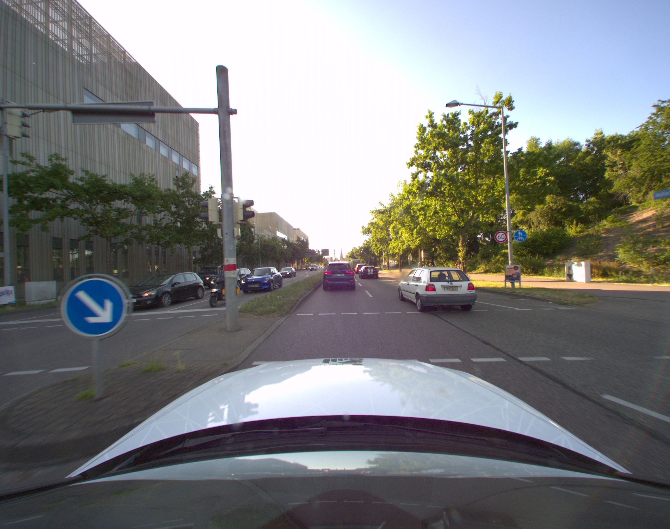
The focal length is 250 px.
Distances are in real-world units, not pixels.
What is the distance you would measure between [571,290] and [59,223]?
35.8 m

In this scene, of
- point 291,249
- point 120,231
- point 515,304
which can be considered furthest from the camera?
point 291,249

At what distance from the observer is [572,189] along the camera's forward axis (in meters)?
28.7

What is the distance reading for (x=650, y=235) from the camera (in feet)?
52.7

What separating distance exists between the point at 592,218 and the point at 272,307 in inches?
1114

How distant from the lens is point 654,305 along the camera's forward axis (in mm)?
7645

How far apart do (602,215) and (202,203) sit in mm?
30281

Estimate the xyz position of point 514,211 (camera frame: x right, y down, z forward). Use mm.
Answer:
(20661, -6021, 29697)

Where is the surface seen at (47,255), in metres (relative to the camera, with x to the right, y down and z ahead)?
(-23.79, -0.64, 20.43)

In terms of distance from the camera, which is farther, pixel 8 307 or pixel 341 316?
pixel 8 307

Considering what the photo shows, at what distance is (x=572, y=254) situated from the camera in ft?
62.0

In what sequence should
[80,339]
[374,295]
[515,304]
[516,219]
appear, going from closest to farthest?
[80,339]
[515,304]
[374,295]
[516,219]

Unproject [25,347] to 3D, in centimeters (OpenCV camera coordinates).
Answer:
(-688, 182, 549)

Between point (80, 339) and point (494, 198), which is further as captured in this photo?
point (494, 198)

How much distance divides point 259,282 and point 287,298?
202 inches

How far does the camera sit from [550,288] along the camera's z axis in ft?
38.2

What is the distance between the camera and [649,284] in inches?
443

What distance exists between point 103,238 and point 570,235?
40.1 meters

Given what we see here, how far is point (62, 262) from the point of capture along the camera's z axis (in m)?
21.6

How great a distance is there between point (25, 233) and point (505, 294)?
27.5 meters

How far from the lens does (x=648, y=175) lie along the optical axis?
1459cm

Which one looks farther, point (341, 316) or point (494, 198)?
point (494, 198)

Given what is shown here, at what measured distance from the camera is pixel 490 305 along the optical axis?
8.82 metres
